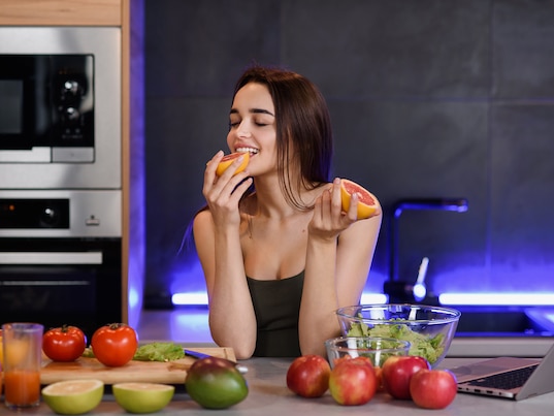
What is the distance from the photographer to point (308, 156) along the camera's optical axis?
97.7 inches

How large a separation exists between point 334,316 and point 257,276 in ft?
1.26

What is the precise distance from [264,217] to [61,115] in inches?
43.1

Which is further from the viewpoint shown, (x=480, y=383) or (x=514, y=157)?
(x=514, y=157)

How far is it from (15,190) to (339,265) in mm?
1524

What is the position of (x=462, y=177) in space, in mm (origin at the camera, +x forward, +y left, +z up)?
(3849, -829, 138)

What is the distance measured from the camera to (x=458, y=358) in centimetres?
200

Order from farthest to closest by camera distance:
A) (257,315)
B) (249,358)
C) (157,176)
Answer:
(157,176), (257,315), (249,358)

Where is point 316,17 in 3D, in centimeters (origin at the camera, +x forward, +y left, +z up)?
(379, -17, 84)

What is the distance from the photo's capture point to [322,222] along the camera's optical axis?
80.5 inches

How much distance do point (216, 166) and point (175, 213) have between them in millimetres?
1719

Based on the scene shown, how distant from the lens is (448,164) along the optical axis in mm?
3839

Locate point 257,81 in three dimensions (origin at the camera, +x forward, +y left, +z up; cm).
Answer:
(248, 6, 36)

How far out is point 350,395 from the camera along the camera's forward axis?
151 centimetres

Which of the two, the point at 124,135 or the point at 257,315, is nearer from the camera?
the point at 257,315

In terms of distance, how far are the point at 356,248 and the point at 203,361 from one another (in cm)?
93

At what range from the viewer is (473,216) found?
12.7 feet

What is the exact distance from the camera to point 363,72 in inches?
150

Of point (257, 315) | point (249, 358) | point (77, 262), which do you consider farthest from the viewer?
point (77, 262)

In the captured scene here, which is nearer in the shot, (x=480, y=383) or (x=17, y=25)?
(x=480, y=383)

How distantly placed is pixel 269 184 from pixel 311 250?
417 mm

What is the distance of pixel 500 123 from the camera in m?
3.84

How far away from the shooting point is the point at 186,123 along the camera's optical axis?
3.81 meters
